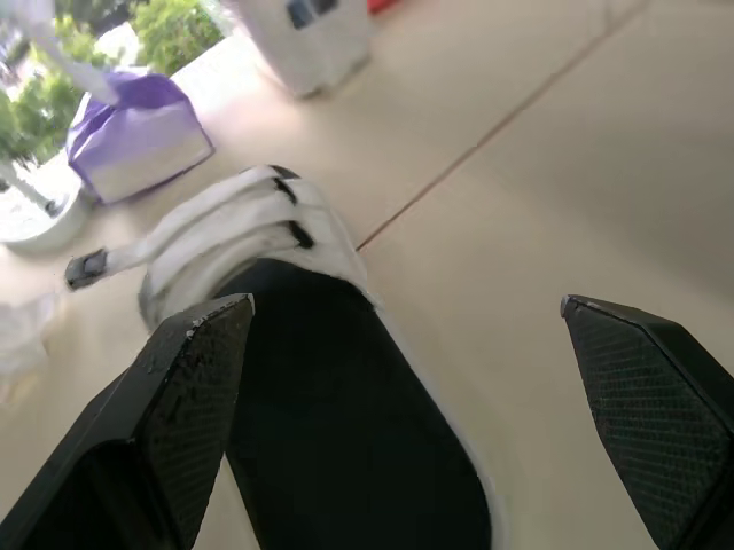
Operator: Estimate the real-world distance between the point at column 483, row 202 and the point at column 210, row 319. Give it in m. No need to be exact. Return JSON.
Robot: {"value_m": 0.19}
Operator: depth of the point at column 383, row 81
Give it in m. No need to be exact. Return JSON.
Robot: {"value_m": 0.35}
Operator: Does the point at column 506, row 183 appear deeper in the image than the point at column 411, row 392? Return JSON.
Robot: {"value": true}
